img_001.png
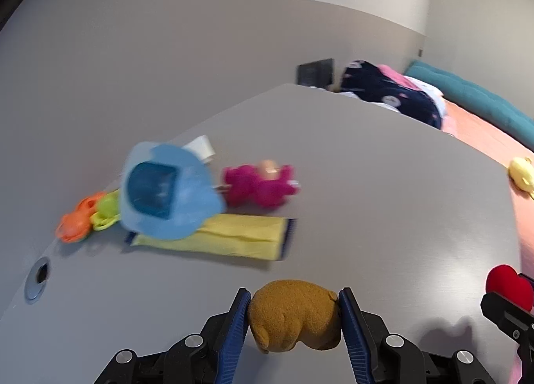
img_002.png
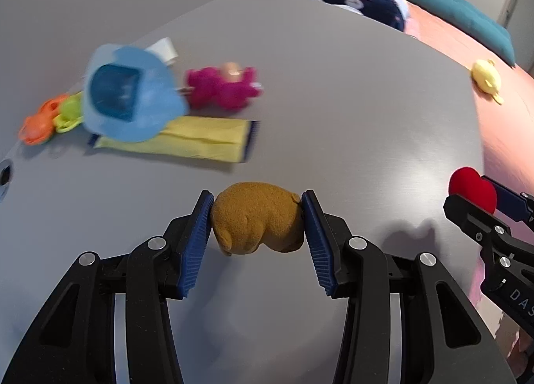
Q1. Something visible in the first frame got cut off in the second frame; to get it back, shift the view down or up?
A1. Up.

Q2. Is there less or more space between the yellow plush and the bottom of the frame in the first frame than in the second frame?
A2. Less.

